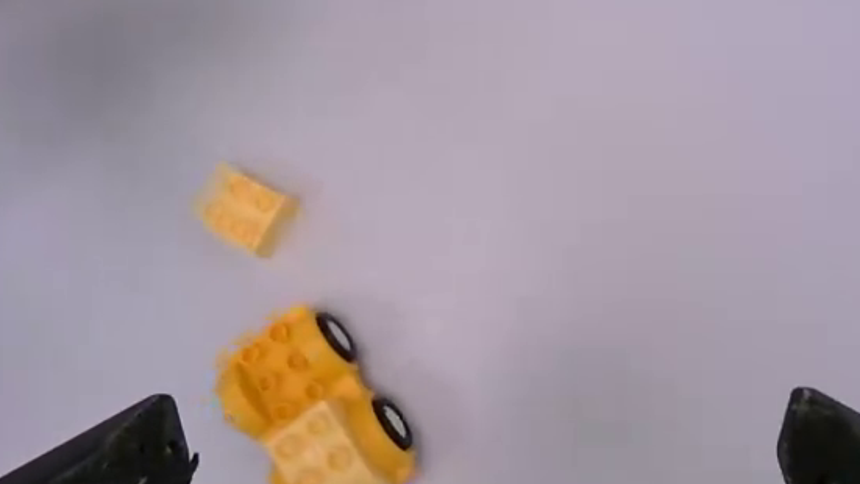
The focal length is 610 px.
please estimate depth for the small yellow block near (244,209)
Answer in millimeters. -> 304 mm
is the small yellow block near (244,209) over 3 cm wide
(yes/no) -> yes
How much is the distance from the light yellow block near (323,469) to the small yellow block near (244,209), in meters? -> 0.130 m
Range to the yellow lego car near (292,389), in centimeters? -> 28.0 cm
